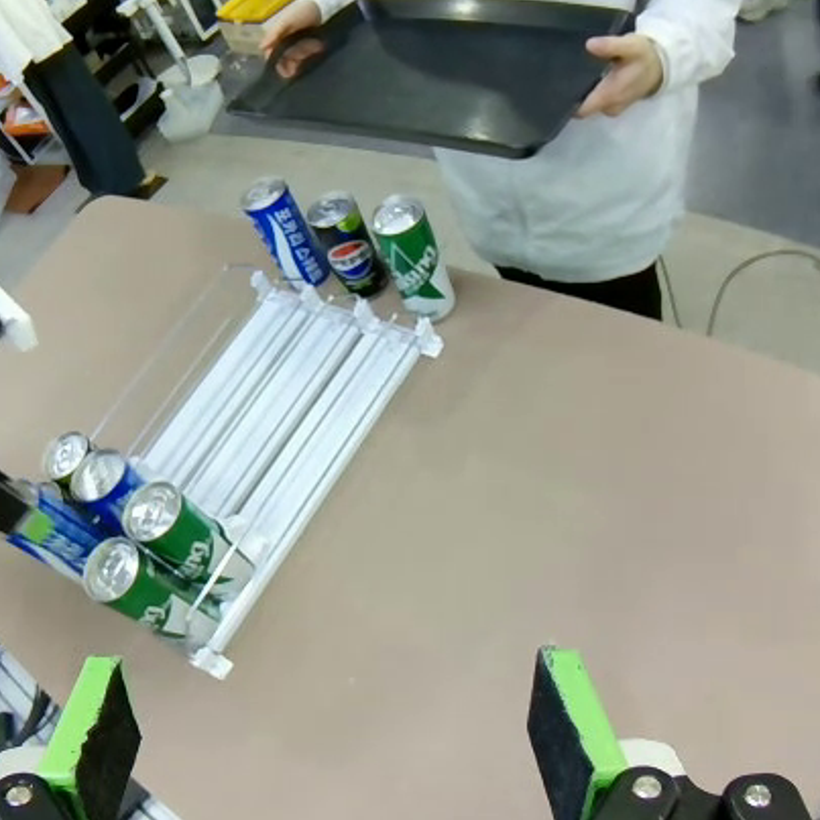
Would you mind estimating how wide the green can @ x=159, y=517 is? Answer in a sentence. The real width of the green can @ x=159, y=517 is roughly 4.8 cm.
depth of the green can @ x=159, y=517
Answer in a sentence. The green can @ x=159, y=517 lies at roughly 54.3 cm from the camera.
